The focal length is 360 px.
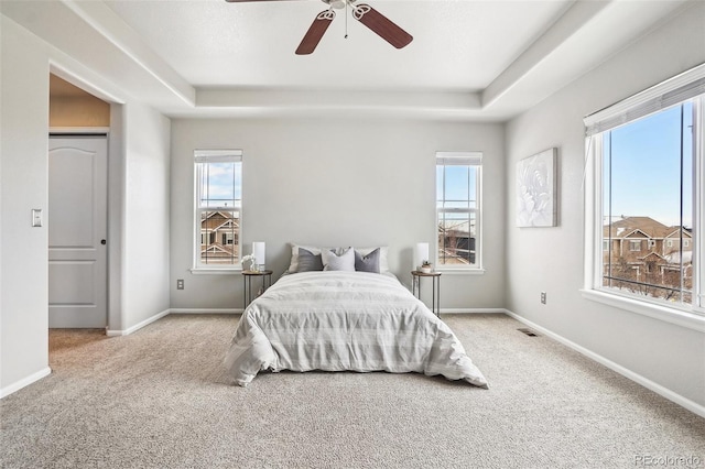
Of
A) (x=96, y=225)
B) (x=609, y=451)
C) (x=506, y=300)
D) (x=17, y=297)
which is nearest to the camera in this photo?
(x=609, y=451)

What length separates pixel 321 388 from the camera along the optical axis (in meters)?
2.51

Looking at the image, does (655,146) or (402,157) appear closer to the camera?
(655,146)

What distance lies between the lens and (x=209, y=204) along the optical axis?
16.1 ft

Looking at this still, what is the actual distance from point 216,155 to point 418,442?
4.26 m

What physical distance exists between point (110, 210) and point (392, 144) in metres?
3.40

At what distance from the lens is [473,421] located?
6.79 ft

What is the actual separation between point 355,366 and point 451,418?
88 cm

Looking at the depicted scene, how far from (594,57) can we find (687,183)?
4.20ft

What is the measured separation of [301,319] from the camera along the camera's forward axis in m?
2.82

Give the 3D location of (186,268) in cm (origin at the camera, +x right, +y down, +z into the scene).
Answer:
(-221, 45, 481)

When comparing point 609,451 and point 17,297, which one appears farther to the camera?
point 17,297

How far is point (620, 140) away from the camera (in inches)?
117

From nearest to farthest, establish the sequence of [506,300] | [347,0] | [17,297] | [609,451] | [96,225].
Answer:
[609,451]
[347,0]
[17,297]
[96,225]
[506,300]

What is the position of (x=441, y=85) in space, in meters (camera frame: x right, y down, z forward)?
(1.02, -1.71, 4.14)

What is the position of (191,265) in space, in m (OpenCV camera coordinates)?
(-2.15, 0.42, 4.82)

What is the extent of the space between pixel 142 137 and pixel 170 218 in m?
1.13

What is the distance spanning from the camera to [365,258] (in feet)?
14.5

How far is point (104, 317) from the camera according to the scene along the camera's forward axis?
406 centimetres

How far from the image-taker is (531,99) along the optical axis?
3.96 metres

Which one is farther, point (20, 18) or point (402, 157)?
point (402, 157)

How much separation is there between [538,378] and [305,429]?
5.86 feet

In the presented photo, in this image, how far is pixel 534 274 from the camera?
163 inches
